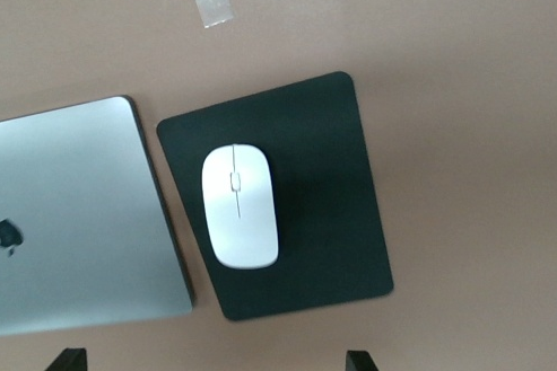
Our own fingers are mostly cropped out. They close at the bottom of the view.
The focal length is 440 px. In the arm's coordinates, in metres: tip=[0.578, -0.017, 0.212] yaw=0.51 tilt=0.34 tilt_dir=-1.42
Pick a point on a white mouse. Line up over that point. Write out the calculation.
White mouse: at (235, 170)
Spot straight below the gripper: (263, 171)
Gap right in the image ~ -0.022 m
Gap up in the image ~ 0.000 m
Image right, in the arm's axes = (cos(yaw), sin(yaw)) = (cos(0.51), sin(0.51)) = (0.873, 0.488)
Image up, in the arm's axes = (-sin(yaw), cos(yaw)) = (-0.488, 0.873)
Move = gap right * image right + gap up * image up = -0.022 * (0.873, 0.488) + 0.000 * (-0.488, 0.873) = (-0.019, -0.011) m
Target = tip + move = (0.578, -0.017) + (-0.019, -0.011) = (0.559, -0.028) m
Distance to move = sqrt((-0.019)**2 + (-0.011)**2) = 0.022 m
Lined up to begin with (within 0.02 m)? 0.022 >= 0.02, so no
